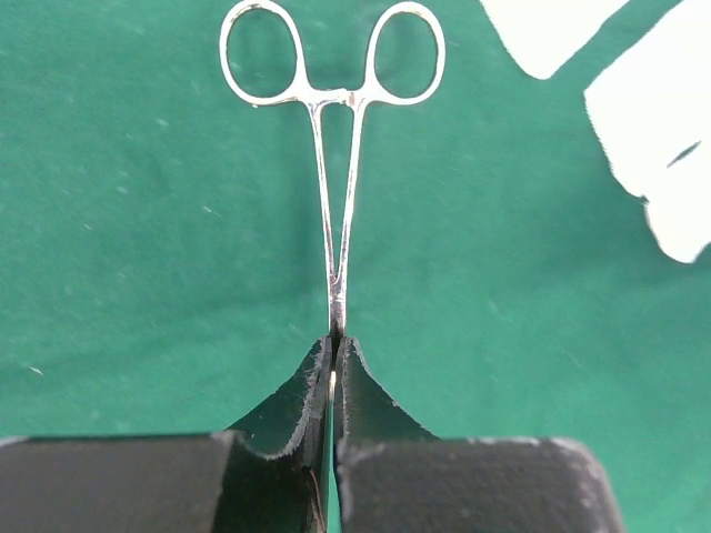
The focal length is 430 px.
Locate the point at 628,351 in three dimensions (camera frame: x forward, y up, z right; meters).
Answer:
(0.227, -0.043, 0.140)

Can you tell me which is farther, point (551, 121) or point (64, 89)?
point (551, 121)

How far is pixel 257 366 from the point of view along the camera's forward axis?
0.612ft

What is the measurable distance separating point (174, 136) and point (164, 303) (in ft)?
0.209

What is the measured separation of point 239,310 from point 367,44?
0.355 feet

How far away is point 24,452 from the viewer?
3.2 cm

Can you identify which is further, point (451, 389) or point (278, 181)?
point (451, 389)

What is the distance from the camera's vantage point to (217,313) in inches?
6.78

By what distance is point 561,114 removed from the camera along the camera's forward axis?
0.538 feet

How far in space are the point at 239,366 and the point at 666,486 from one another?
0.296 meters

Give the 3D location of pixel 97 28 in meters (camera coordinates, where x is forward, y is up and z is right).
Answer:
(0.126, 0.071, -0.078)

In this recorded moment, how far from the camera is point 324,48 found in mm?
139

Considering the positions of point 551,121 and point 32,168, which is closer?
point 32,168

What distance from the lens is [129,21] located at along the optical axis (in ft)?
0.416

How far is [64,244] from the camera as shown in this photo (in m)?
0.150

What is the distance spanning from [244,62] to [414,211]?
0.079m

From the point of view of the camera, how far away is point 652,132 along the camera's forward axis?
0.174 meters
